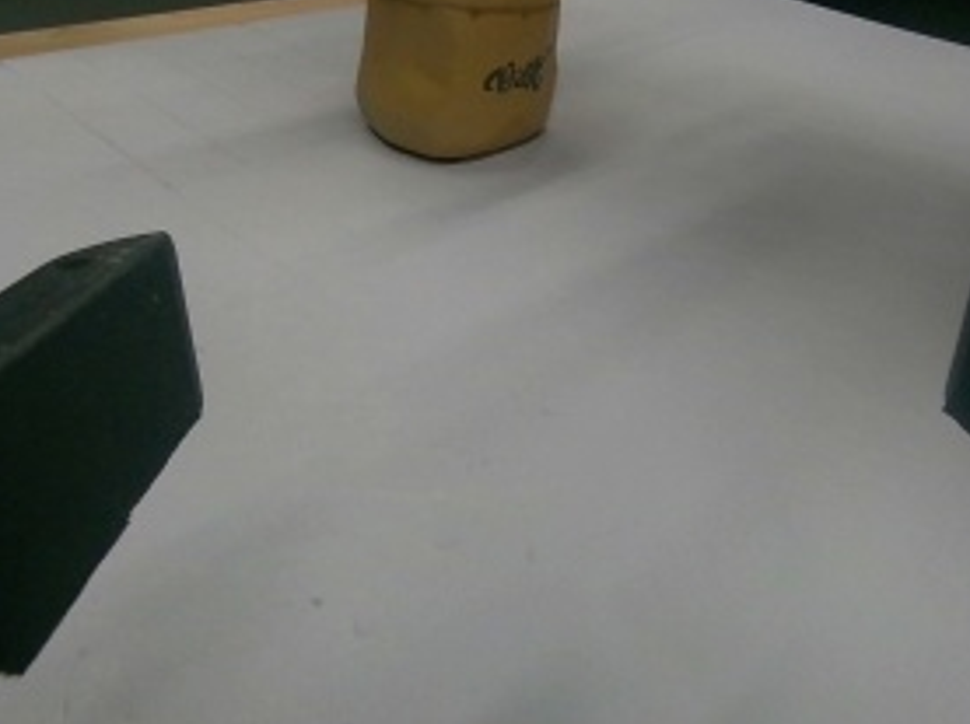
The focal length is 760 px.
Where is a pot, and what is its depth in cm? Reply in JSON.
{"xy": [460, 47], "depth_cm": 28.2}
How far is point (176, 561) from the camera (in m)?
0.15
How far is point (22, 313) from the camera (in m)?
0.07
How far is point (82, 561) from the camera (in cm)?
6.7
